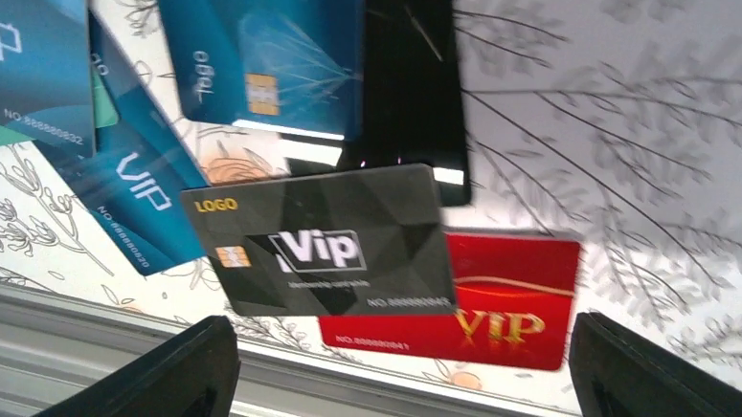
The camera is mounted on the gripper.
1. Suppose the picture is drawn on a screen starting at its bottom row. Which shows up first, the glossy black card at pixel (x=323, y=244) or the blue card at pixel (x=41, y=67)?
The glossy black card
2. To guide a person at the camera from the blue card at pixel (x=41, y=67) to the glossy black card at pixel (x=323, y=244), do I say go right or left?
Right
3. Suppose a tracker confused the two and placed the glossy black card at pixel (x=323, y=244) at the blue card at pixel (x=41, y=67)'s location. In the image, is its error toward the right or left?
Left
